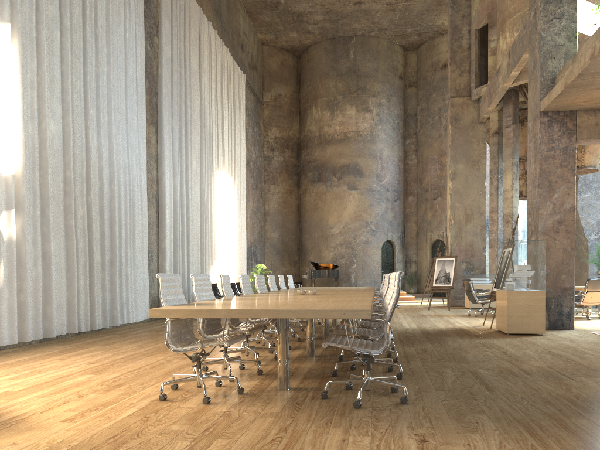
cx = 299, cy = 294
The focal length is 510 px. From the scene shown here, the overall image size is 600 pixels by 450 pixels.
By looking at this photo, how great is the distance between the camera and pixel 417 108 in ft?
79.4

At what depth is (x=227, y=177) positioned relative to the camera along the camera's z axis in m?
17.3

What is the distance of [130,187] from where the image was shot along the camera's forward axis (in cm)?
1042

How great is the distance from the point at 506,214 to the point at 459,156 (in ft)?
7.86

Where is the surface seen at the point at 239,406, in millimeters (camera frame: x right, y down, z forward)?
(-457, 854, 3917)

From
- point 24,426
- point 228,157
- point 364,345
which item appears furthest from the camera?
point 228,157

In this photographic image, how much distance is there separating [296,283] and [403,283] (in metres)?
5.52

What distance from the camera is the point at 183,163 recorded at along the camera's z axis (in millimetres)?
13273

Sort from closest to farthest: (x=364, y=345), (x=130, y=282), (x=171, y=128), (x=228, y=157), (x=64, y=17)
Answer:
1. (x=364, y=345)
2. (x=64, y=17)
3. (x=130, y=282)
4. (x=171, y=128)
5. (x=228, y=157)

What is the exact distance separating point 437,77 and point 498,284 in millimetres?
23312

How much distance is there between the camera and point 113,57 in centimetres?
988

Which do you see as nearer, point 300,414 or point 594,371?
point 300,414

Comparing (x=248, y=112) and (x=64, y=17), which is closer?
(x=64, y=17)

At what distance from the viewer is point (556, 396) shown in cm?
417

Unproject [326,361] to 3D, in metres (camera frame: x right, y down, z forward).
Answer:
(0.30, 0.78, 5.95)

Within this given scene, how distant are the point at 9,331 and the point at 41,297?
0.89 meters

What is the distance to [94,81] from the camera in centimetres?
914

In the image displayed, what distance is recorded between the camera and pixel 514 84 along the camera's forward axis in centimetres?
1270

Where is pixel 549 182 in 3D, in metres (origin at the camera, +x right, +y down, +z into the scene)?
(4.41, -1.98, 9.09)

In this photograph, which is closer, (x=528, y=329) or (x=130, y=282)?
(x=528, y=329)

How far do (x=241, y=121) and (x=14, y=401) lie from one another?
54.2ft

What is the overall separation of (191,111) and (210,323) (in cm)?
1045

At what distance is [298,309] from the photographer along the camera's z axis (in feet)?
11.7
